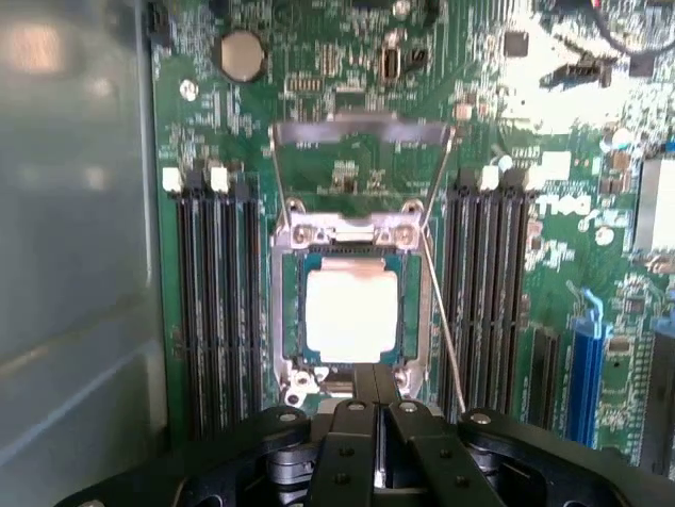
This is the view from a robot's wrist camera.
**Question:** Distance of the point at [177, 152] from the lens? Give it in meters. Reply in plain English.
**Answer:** Roughly 0.191 m from the viewpoint.

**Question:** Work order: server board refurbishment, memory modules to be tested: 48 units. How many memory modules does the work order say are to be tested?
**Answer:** The work order says 48 units are to be tested.

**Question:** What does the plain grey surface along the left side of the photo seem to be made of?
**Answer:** It seems to be made of metal.

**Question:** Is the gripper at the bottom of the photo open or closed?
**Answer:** The gripper looks closed, with its fingertips together.

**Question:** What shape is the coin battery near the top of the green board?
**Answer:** The coin battery is round.

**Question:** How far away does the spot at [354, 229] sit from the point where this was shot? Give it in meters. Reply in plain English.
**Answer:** Close to 0.191 m.

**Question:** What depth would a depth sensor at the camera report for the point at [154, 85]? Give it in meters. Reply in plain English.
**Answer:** The camera is 0.187 m from the point at [154, 85].

